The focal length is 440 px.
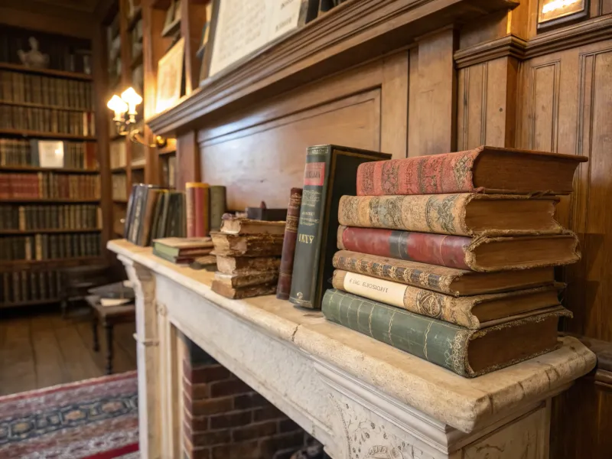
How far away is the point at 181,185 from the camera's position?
2143 mm

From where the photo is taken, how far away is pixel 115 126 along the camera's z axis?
14.1ft

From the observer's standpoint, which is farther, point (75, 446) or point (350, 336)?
point (75, 446)

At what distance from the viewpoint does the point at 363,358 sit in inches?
21.6

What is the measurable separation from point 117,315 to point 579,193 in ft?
9.12

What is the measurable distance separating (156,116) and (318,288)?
1.48 metres

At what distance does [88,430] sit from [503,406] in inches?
96.9

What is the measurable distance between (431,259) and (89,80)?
4871mm

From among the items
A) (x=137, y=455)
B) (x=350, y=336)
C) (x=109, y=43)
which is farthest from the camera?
(x=109, y=43)

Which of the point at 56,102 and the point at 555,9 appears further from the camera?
the point at 56,102

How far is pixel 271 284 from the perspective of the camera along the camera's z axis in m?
0.93

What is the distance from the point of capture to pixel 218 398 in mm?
1662

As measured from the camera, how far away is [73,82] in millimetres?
4406

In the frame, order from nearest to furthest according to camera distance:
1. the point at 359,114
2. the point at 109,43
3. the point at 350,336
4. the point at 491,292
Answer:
the point at 491,292 → the point at 350,336 → the point at 359,114 → the point at 109,43

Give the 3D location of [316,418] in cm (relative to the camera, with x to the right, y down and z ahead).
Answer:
(2, 35, 81)

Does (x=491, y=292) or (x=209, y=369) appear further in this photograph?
(x=209, y=369)

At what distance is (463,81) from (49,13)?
15.3 ft

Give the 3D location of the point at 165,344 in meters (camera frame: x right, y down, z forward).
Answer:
(-0.55, 0.45, 1.73)

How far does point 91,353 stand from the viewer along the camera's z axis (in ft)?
10.9

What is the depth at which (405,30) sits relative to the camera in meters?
0.82

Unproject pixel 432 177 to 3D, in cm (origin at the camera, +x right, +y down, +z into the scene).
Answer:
(16, -6, 54)

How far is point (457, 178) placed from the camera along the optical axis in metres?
0.51

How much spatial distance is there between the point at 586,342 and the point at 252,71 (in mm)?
1002
